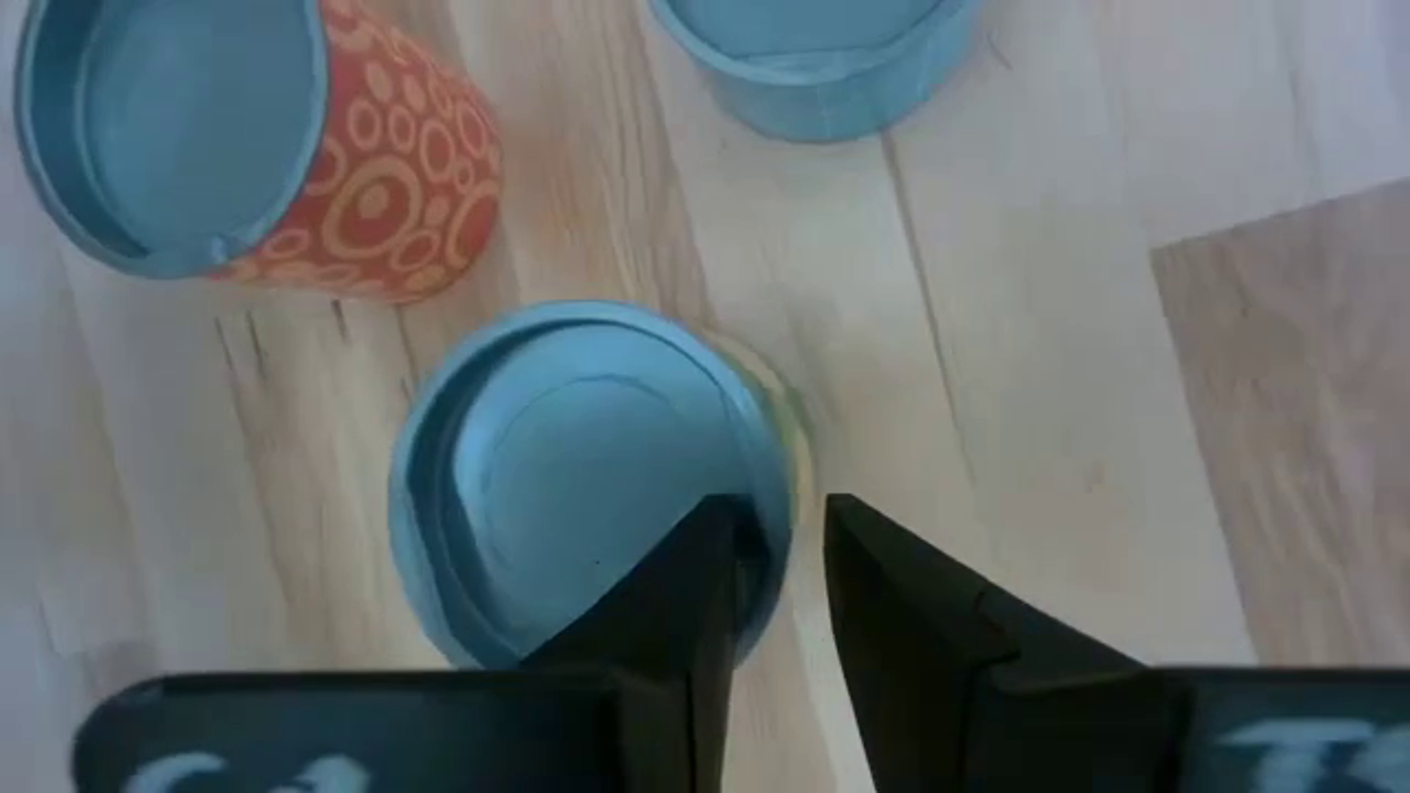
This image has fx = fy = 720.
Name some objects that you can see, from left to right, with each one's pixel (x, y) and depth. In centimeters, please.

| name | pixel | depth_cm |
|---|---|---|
| orange patterned cup | [305, 144] | 11.3 |
| blue plastic cup | [558, 446] | 11.3 |
| blue plastic cup | [814, 71] | 12.1 |

